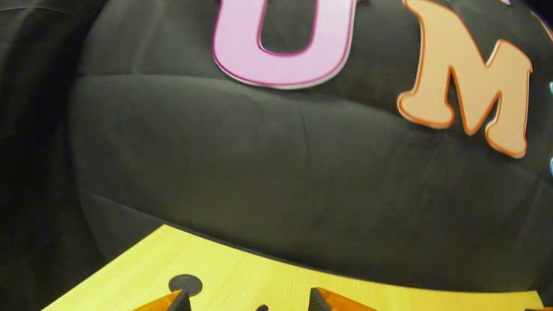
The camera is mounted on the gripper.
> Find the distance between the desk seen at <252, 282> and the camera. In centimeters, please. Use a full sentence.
The estimated depth of the desk seen at <252, 282> from the camera is 31.6 cm.
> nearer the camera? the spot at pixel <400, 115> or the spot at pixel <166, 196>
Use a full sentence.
Between the spot at pixel <400, 115> and the spot at pixel <166, 196>, the one closer to the camera is the spot at pixel <400, 115>.
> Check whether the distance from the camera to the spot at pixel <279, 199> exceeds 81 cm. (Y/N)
N
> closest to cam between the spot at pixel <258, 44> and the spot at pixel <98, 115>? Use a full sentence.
Looking at the spot at pixel <258, 44> and the spot at pixel <98, 115>, what sits nearer the lens is the spot at pixel <258, 44>.
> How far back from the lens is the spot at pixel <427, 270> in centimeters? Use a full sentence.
The spot at pixel <427, 270> lies at roughly 34.7 cm from the camera.
